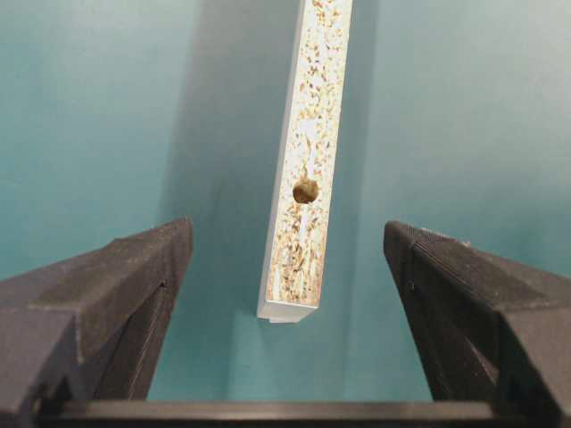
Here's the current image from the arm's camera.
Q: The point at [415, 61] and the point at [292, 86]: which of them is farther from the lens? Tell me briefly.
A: It's the point at [415, 61].
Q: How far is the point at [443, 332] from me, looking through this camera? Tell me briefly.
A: I'd estimate 13.2 cm.
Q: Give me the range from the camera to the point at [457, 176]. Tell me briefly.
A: Its depth is about 23.0 cm.
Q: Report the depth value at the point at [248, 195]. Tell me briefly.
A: 22.0 cm, roughly.
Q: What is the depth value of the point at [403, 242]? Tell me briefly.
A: That's 14.7 cm.
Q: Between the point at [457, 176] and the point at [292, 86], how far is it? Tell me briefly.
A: The distance is about 8.5 cm.
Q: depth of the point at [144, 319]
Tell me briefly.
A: The camera is 13.5 cm from the point at [144, 319].
